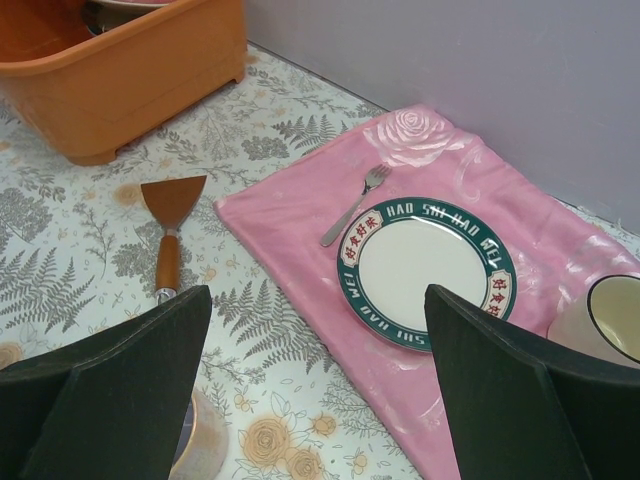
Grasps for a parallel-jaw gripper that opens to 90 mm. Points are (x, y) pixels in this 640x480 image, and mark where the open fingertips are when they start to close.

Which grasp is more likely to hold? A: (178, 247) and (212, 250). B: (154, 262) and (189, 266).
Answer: B

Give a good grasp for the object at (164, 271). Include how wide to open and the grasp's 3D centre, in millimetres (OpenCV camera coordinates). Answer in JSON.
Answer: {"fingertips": [[152, 263], [191, 256]], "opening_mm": 46, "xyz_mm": [-176, 19, 464]}

